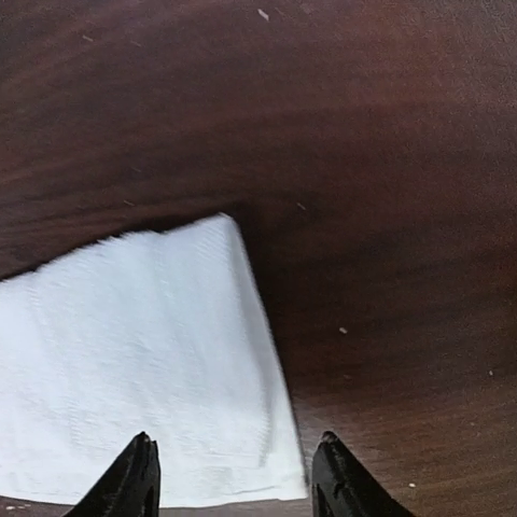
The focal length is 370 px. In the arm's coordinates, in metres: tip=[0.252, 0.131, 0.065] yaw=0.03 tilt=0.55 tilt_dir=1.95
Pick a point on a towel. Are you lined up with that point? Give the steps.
Towel: pixel (15, 387)
Spot straight below the gripper: (261, 397)
Gap right in the image ≈ -0.136 m
Gap up in the image ≈ -0.009 m (measured in the arm's xy plane; from this camera angle, the point appears above the landing spot)
Image right, in the arm's axes = (cos(yaw), sin(yaw)) = (cos(0.03), sin(0.03)) = (1.000, 0.030)
Image up, in the arm's axes = (-sin(yaw), cos(yaw)) = (-0.030, 1.000)
Move = gap right · image right + gap up · image up = -0.136 · (1.000, 0.030) + (-0.009) · (-0.030, 1.000) = (-0.136, -0.013) m
Target = tip + move = (0.252, 0.131) + (-0.136, -0.013) = (0.116, 0.118) m
Distance to move = √((-0.136)² + (-0.013)²) = 0.137 m
Lined up (within 0.02 m)? 0.137 ≥ 0.02, so no
